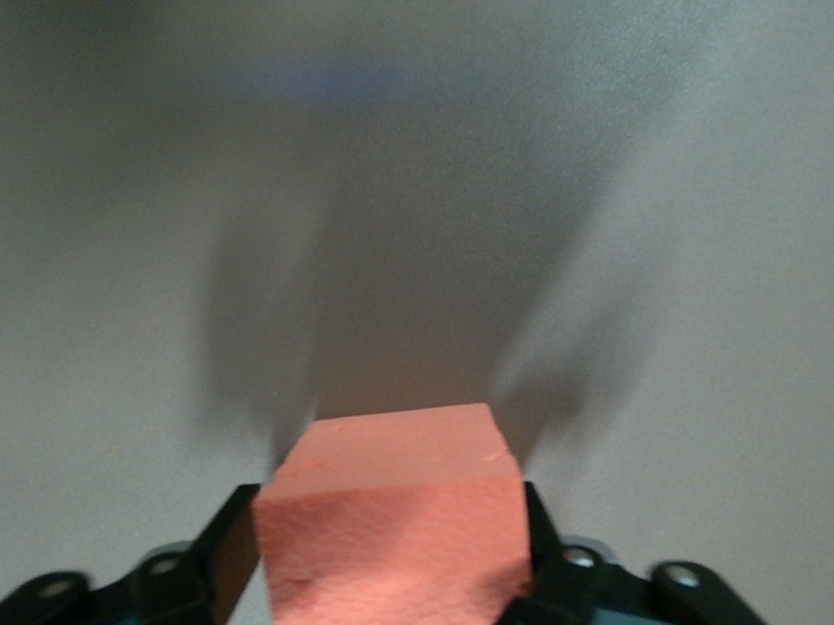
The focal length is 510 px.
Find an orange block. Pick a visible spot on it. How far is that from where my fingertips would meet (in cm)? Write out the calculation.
Where the fingertips would meet: pixel (387, 498), depth ≈ 16.4 cm
Orange block: pixel (392, 514), depth ≈ 10.9 cm
Ahead = object depth - fingertip depth = 10.9 - 16.4 = -5.5 cm
Right of the fingertips ≈ 0.5 cm
Down from the fingertips ≈ -1.6 cm
Total distance = sqrt(ahead^2 + right^2 + down^2) = sqrt((-5.5)^2 + 0.5^2 + (-1.6)^2) = 5.7 cm
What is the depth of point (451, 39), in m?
0.154
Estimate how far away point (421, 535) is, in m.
0.109
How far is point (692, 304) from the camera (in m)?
0.162
